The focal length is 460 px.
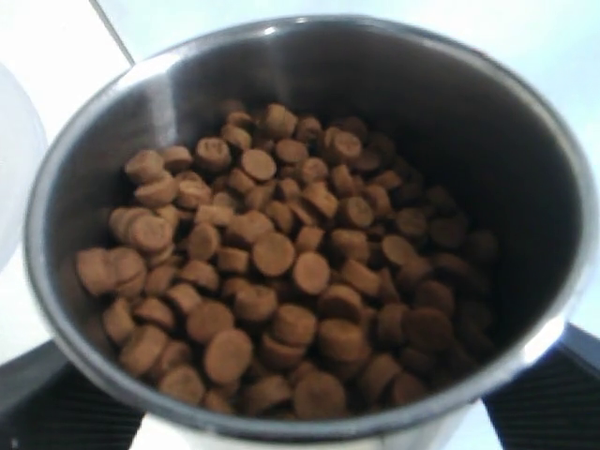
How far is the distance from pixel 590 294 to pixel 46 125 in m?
0.426

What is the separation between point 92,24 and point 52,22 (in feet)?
0.118

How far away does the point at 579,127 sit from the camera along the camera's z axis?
12.04 inches

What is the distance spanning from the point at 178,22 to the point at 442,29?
20.3 cm

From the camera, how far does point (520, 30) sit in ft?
0.950

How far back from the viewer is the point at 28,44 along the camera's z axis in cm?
33.7

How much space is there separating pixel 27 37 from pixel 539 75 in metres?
0.355

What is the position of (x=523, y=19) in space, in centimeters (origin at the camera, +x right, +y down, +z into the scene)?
(13.8, -11.5, 28.6)

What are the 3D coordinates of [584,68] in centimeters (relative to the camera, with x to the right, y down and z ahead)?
(17.6, -8.5, 28.8)

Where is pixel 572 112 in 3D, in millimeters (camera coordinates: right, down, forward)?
(177, -61, 303)

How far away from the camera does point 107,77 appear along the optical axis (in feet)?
1.265

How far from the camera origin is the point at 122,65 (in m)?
0.403

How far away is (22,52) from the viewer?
1.083 ft

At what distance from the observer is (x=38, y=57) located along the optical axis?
1.110 ft

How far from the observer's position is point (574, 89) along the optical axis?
0.295 m

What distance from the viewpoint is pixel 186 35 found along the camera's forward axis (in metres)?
0.374
